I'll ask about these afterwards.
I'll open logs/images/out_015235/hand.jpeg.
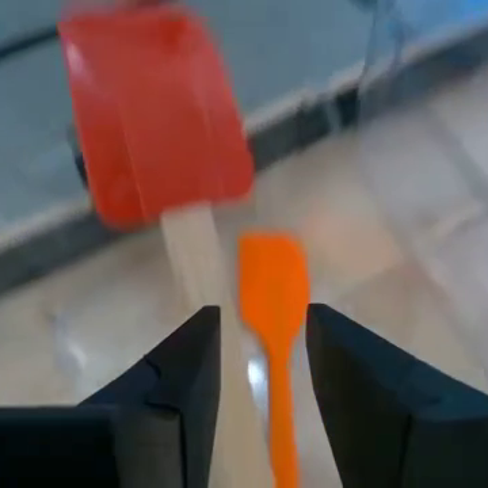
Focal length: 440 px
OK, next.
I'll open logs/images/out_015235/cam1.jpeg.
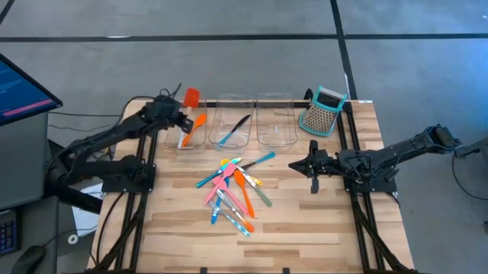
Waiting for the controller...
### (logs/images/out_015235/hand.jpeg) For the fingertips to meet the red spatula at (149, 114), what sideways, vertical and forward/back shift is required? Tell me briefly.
3.8 cm left, 4.7 cm up and 7.0 cm forward.

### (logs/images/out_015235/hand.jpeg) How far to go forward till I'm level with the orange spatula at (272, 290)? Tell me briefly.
I'd say 11.8 cm.

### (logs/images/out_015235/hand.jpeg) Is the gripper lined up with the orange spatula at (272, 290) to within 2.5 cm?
No

